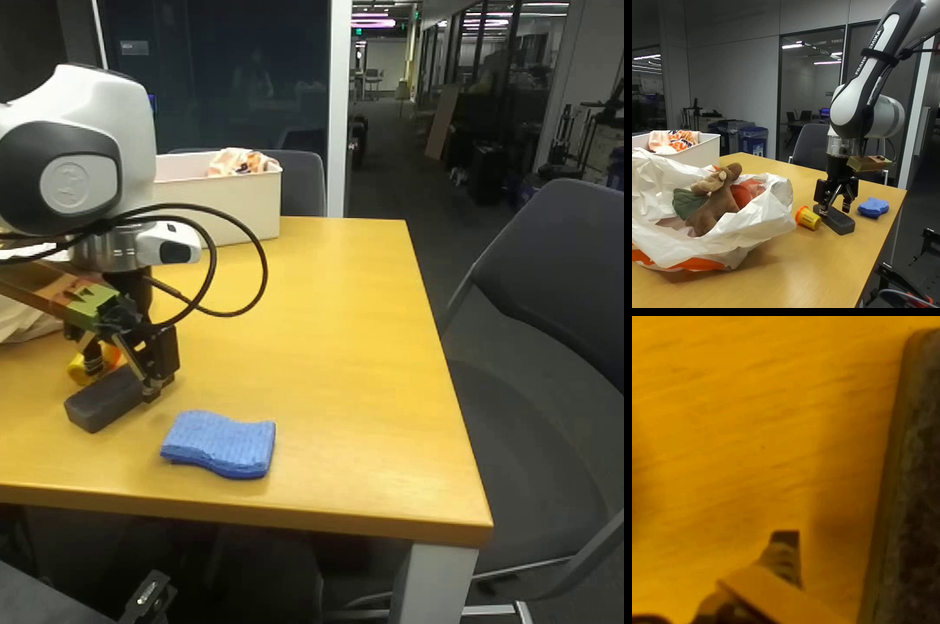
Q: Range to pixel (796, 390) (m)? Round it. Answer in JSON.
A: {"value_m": 0.17}
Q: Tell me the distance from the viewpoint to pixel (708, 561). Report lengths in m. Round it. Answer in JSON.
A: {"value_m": 0.18}
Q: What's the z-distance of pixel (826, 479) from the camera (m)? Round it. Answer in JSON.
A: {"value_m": 0.18}
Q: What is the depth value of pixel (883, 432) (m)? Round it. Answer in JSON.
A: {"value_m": 0.17}
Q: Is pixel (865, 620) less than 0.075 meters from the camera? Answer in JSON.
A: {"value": false}
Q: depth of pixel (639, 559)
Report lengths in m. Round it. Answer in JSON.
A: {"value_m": 0.18}
